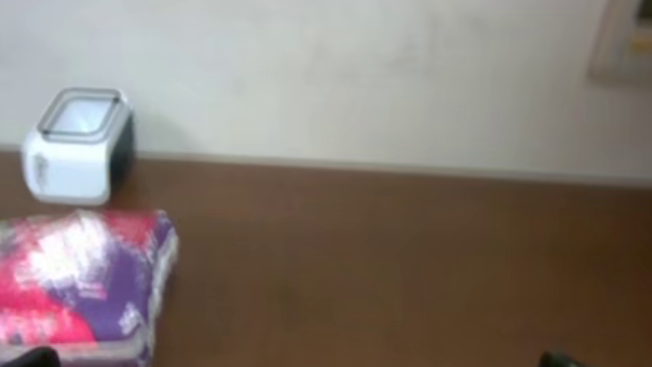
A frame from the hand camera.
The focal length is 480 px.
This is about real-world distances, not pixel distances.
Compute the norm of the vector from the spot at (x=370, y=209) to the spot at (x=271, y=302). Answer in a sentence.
In the real scene, the spot at (x=370, y=209) and the spot at (x=271, y=302) are separated by 197 mm, point to point.
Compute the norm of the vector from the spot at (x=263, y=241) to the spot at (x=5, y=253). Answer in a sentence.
In the real scene, the spot at (x=263, y=241) and the spot at (x=5, y=253) are separated by 218 mm, point to point.
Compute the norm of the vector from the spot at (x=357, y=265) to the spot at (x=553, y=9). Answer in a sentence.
In the real scene, the spot at (x=357, y=265) and the spot at (x=553, y=9) are separated by 386 mm, point to point.
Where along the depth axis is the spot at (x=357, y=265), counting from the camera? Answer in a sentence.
From the viewpoint of this photo, the spot at (x=357, y=265) is 440 mm away.
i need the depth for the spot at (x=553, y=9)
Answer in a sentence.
Relative to the camera, the spot at (x=553, y=9) sits at a depth of 575 mm.
